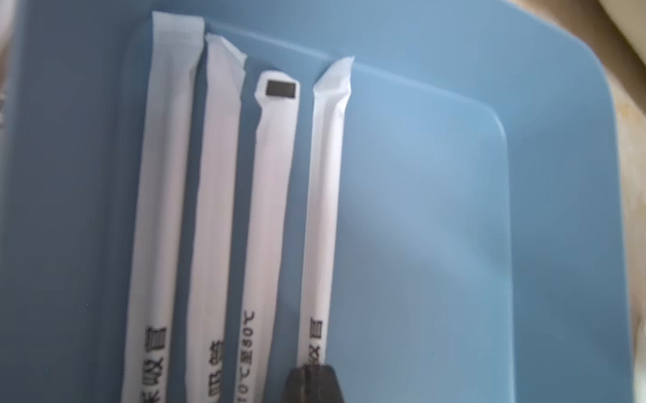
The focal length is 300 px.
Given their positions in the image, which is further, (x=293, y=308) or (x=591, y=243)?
(x=591, y=243)

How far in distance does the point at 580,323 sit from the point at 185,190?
0.160 metres

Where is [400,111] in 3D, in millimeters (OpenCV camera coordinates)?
(32, -35, 129)

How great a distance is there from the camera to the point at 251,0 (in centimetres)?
9.1

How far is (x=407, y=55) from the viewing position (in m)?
0.118

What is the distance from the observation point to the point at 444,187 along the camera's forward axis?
137 mm

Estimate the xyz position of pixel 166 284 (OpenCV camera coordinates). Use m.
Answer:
(-0.044, 0.022, 0.082)

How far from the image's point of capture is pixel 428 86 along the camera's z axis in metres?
0.136

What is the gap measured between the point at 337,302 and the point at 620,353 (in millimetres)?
110

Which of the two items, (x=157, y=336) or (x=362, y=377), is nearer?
(x=157, y=336)

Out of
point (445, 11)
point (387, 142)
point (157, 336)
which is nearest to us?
point (157, 336)

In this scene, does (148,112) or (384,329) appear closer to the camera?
(148,112)

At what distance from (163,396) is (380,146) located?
0.348ft

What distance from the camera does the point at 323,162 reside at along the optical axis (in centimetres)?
10.8

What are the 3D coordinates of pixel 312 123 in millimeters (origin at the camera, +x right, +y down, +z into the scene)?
(-4, -26, 109)

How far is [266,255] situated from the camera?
9.5 cm

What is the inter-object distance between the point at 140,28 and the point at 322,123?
6.1cm

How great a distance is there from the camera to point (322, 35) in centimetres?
10.6

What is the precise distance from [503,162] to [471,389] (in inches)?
3.96

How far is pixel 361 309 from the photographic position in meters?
0.113

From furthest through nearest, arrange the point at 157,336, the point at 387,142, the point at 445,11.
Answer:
the point at 387,142
the point at 445,11
the point at 157,336

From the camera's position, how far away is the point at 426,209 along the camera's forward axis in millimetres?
131
